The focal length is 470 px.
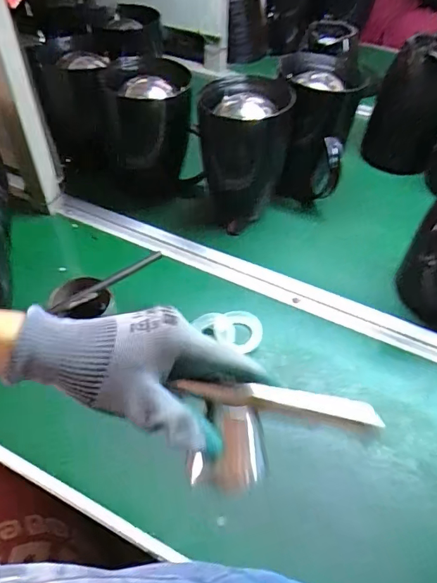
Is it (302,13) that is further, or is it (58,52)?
(302,13)

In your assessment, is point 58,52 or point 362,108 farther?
point 362,108

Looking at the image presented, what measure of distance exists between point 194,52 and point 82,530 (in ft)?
3.407

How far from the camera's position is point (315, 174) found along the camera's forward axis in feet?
2.428

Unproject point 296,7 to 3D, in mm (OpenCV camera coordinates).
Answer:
(183, -670, 1099)

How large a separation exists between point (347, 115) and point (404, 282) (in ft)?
0.830

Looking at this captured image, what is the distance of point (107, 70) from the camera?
27.44 inches

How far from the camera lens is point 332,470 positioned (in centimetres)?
48.2

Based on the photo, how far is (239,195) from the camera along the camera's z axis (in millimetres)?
698

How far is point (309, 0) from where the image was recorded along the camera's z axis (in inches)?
43.13

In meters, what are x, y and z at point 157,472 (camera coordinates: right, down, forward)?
(-0.064, 0.188, 0.484)

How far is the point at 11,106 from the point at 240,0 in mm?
651

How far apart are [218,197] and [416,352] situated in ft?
1.165

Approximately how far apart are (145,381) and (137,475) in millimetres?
226

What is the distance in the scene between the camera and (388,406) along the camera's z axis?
0.528 metres

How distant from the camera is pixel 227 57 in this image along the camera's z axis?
41.26 inches

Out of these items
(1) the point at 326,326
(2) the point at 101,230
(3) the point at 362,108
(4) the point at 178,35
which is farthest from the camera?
(4) the point at 178,35

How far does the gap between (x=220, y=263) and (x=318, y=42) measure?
16.11 inches

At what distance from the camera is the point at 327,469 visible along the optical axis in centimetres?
48.2

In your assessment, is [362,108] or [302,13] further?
[302,13]

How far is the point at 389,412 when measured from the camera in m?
0.523

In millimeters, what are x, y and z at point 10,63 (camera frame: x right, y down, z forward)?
(-273, -300, 611)

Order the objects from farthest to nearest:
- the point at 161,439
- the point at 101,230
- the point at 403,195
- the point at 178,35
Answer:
the point at 178,35 > the point at 403,195 > the point at 101,230 > the point at 161,439
